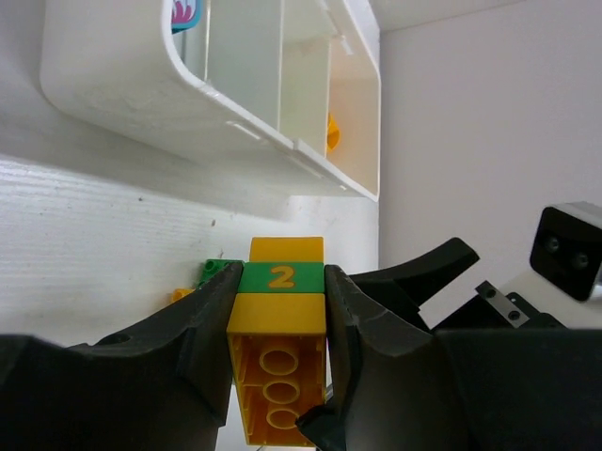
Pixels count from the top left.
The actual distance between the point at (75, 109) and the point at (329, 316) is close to 14.7cm.
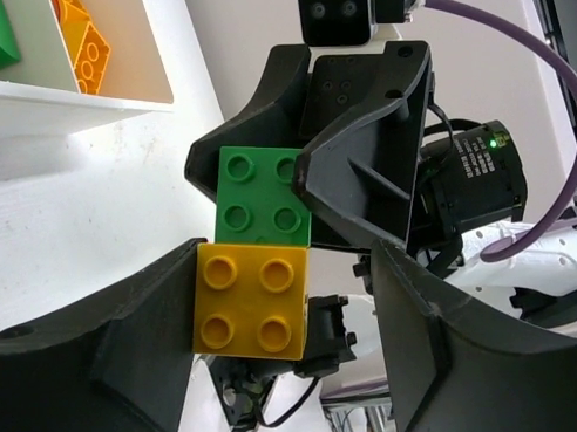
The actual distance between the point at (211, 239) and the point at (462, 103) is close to 48.3cm.
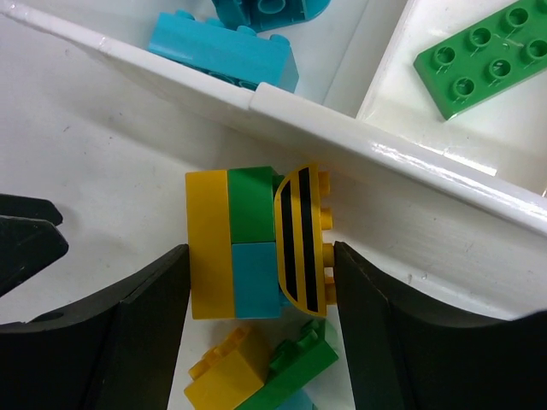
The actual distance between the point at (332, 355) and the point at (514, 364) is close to 10.4cm.
